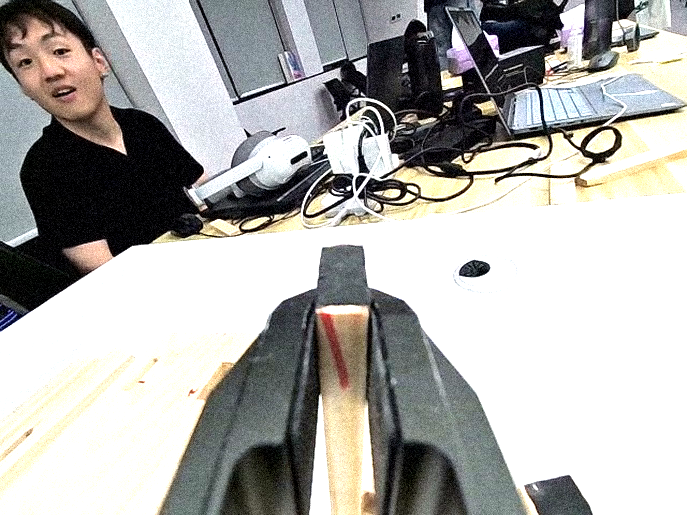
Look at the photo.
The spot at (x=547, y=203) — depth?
About 378 mm.
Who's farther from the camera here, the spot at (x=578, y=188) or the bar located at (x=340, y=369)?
The spot at (x=578, y=188).
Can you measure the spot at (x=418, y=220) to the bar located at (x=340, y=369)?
About 363 mm.
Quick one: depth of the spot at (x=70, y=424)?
About 256 mm.
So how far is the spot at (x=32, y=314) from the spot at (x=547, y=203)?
About 825 mm.
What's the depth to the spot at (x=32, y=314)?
About 573 mm.
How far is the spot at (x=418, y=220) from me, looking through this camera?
About 420 mm.
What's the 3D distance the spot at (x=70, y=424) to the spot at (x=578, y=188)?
About 552 mm.
